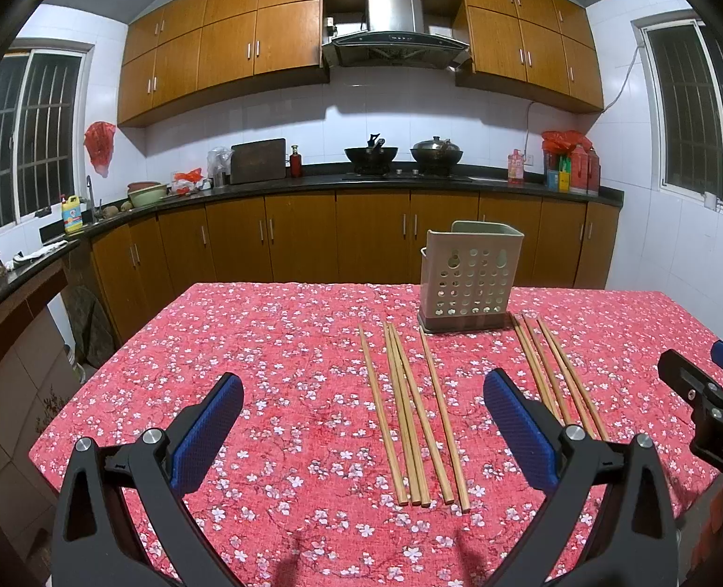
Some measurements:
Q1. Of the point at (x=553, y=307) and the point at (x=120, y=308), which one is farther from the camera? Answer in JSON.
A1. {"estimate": "point at (x=120, y=308)"}

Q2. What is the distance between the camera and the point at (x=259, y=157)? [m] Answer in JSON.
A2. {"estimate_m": 1.77}

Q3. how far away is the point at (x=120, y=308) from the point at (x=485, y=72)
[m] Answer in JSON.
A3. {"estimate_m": 2.45}

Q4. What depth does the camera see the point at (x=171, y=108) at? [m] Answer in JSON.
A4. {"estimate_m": 1.42}

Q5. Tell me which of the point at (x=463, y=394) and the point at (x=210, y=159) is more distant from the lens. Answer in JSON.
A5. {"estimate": "point at (x=210, y=159)"}

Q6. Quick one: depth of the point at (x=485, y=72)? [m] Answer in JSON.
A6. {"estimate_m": 1.24}

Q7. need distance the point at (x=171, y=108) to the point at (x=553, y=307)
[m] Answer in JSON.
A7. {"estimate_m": 2.40}

